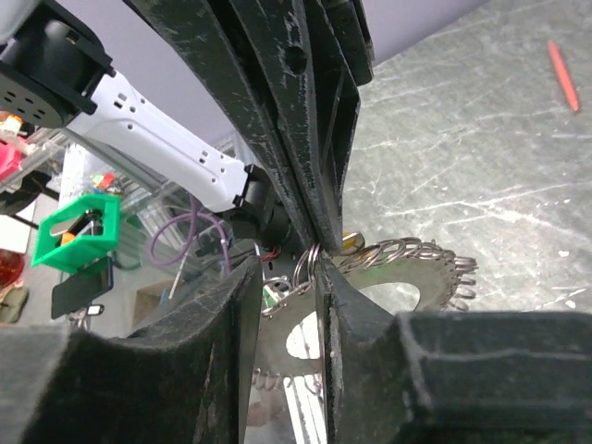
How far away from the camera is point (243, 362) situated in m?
0.099

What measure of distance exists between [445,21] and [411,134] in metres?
0.284

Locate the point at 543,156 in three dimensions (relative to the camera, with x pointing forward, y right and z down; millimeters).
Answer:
(478, 319, -83)

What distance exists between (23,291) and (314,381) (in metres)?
2.544

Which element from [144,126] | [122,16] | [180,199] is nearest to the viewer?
[144,126]

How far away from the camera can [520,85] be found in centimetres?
54.3

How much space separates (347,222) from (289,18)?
0.465m

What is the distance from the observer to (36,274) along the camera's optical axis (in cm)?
236.0

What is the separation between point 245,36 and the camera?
0.122m

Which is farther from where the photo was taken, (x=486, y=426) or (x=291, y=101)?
(x=291, y=101)

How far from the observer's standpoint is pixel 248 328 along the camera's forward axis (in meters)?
0.110

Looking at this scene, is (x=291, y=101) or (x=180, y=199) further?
(x=180, y=199)

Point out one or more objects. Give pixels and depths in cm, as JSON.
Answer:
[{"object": "red pen", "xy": [562, 75], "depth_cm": 51.7}]

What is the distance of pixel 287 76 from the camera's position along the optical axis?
121mm

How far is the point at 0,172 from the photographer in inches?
44.69

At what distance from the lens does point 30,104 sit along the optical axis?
1.027 feet

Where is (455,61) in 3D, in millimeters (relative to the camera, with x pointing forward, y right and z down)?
(618, 261, -270)

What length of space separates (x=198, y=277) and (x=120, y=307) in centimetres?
36.4
